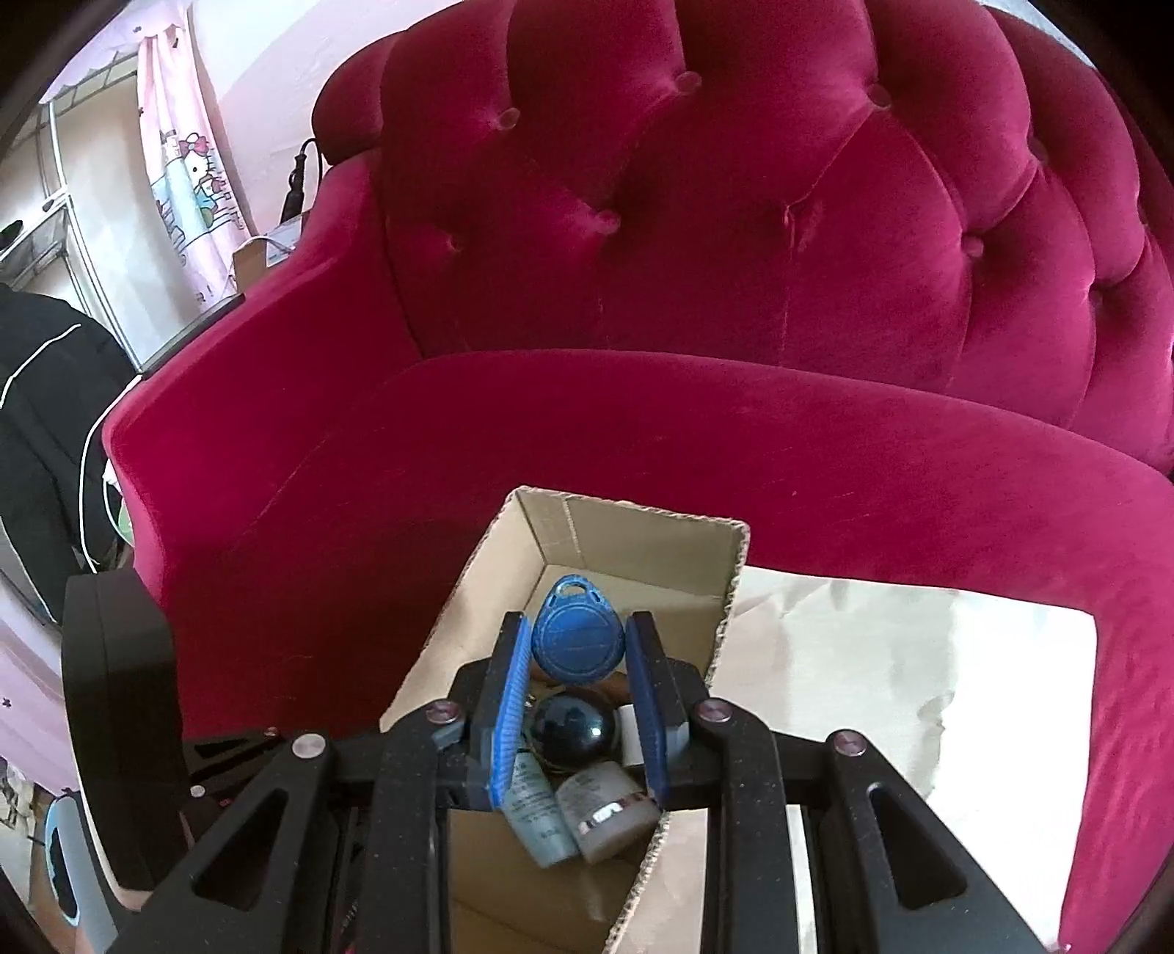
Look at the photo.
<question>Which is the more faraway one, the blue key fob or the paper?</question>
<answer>the paper</answer>
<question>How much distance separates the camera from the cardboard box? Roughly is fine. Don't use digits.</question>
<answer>two hundred eighteen millimetres</answer>
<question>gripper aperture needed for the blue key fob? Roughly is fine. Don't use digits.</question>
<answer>twenty-eight millimetres</answer>
